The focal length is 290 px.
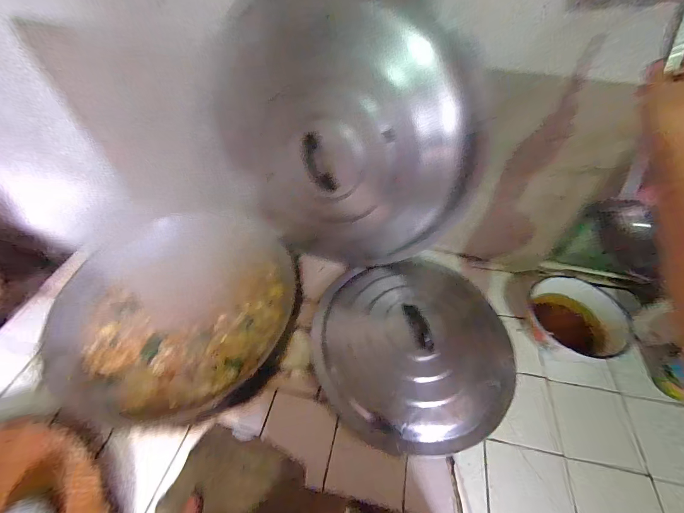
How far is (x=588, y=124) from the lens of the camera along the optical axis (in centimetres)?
56.7

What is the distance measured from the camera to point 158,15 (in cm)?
60.7

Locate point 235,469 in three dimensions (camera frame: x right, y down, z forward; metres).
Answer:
(-0.132, 0.263, 0.364)

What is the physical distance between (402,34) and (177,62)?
49.3cm

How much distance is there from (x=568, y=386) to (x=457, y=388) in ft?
0.81

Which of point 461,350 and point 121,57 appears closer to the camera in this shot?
point 461,350

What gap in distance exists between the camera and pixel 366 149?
0.60m

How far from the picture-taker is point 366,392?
2.131 ft

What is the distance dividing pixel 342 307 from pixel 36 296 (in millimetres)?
805

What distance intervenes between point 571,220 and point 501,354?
14.17 inches

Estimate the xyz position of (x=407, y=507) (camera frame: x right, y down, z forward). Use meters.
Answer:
(0.121, 0.464, 0.543)

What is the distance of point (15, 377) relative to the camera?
0.69 meters

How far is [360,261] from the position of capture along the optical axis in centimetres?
82.4

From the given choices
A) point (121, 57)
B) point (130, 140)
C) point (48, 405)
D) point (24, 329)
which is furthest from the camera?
point (130, 140)

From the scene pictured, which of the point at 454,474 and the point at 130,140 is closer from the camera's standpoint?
the point at 454,474

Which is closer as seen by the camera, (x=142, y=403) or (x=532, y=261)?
(x=142, y=403)

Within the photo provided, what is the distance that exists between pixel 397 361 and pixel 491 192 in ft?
1.56

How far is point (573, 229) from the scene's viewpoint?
2.342 ft

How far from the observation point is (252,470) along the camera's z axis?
1.219ft

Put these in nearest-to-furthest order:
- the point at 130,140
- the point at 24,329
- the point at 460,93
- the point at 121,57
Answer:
the point at 460,93 < the point at 24,329 < the point at 121,57 < the point at 130,140

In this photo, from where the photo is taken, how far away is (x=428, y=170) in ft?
2.01

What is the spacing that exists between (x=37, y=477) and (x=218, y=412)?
0.30 meters

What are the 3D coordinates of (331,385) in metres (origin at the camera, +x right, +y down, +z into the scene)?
(-0.023, 0.290, 0.658)
